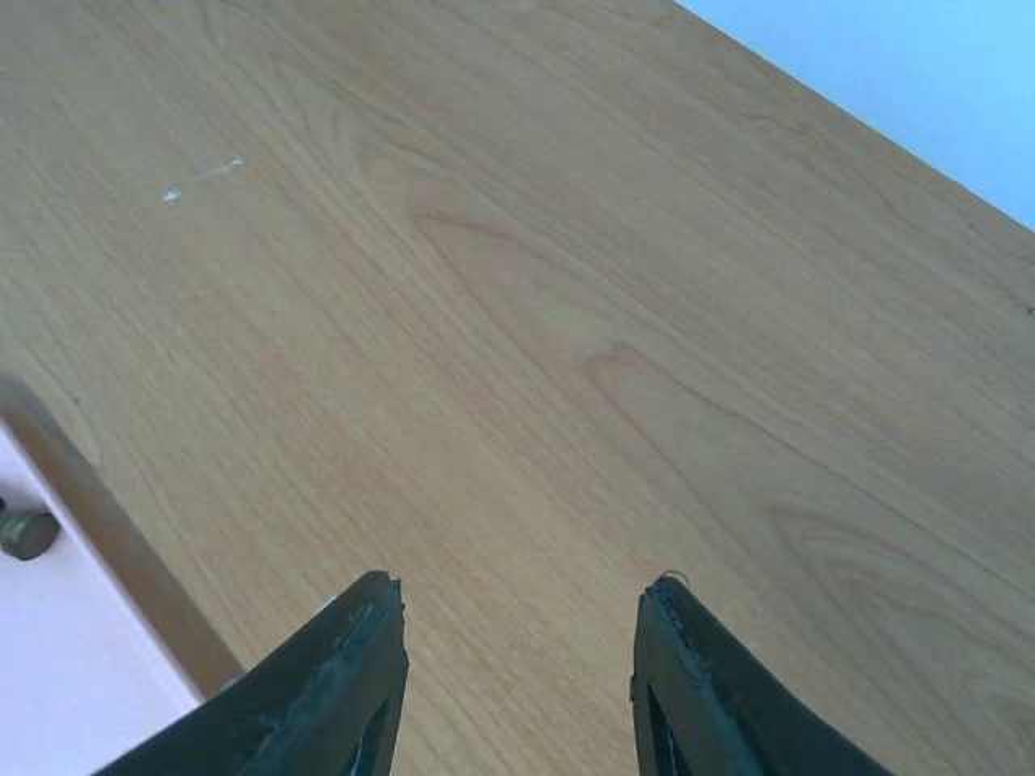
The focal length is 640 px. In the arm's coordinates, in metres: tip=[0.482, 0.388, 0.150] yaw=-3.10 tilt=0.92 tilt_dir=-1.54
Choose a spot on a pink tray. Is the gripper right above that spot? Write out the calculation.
Pink tray: pixel (91, 683)
Where the gripper would land: (517, 666)
Gap right in the image ≈ -0.139 m
Gap up in the image ≈ -0.008 m
Image right, in the arm's axes = (cos(yaw), sin(yaw)) = (cos(-3.10), sin(-3.10)) = (-0.999, -0.042)
Image up, in the arm's axes = (-sin(yaw), cos(yaw)) = (0.042, -0.999)
Move = gap right · image right + gap up · image up = -0.139 · (-0.999, -0.042) + (-0.008) · (0.042, -0.999) = (0.139, 0.014) m
New position = tip + move = (0.482, 0.388) + (0.139, 0.014) = (0.621, 0.402) m
Distance to move = √(0.139² + 0.014²) = 0.140 m
Lined up (within 0.02 m)? 0.140 ≥ 0.02, so no
